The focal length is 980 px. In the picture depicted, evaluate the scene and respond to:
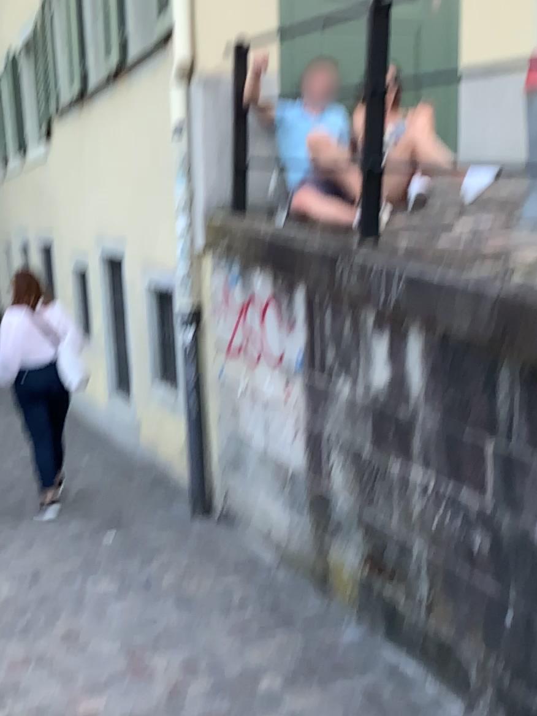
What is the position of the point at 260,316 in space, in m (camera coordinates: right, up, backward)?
(-0.04, 0.21, -4.99)

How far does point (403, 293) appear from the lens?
11.2 feet

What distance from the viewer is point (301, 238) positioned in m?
4.36

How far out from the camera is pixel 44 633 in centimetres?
438

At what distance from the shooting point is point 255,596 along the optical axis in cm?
472

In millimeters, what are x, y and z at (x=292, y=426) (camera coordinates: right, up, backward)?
(117, -332, -4705)

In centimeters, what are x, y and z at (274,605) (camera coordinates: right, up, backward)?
(3, -118, -458)

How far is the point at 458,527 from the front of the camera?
3.31m

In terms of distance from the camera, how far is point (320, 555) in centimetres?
449

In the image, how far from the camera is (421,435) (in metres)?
3.51

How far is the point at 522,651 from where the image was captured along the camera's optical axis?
2.97 metres

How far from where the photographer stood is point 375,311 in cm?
367
